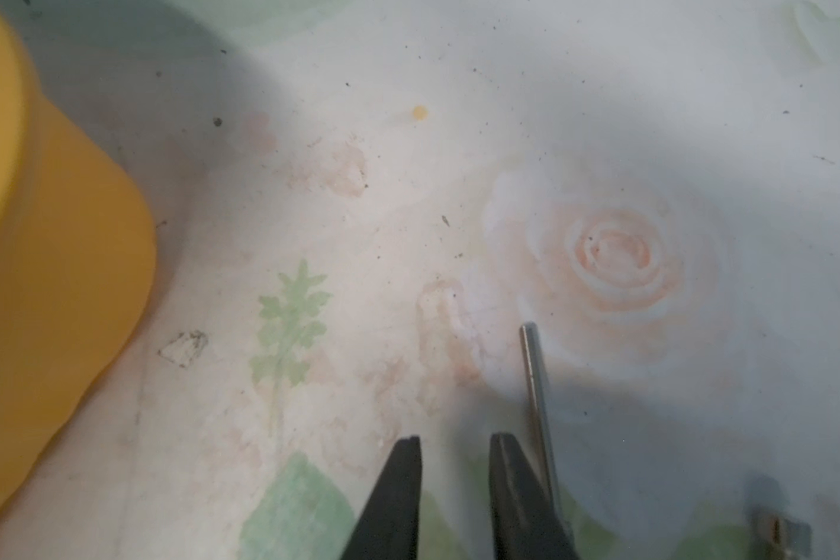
- What is the current distance between the fingertips and the shallow yellow-orange plastic storage box at (7, 308) in centimetres? Reply in plain English.
- About 9.1 centimetres straight-line.
